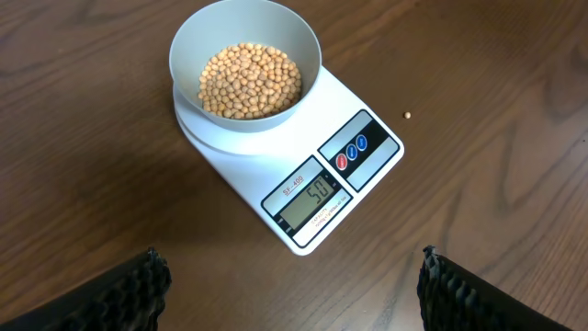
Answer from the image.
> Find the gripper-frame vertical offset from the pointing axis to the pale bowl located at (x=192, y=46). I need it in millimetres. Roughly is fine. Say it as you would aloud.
Fifty-two millimetres up.
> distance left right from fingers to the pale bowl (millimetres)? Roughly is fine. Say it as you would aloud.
Eighty-nine millimetres left.
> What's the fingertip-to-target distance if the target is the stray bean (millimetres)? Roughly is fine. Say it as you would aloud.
Two hundred seventy-five millimetres.
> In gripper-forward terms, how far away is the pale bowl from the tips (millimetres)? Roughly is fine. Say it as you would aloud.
Two hundred one millimetres.
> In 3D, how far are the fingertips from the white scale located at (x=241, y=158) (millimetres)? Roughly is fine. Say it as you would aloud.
One hundred eighty-eight millimetres.
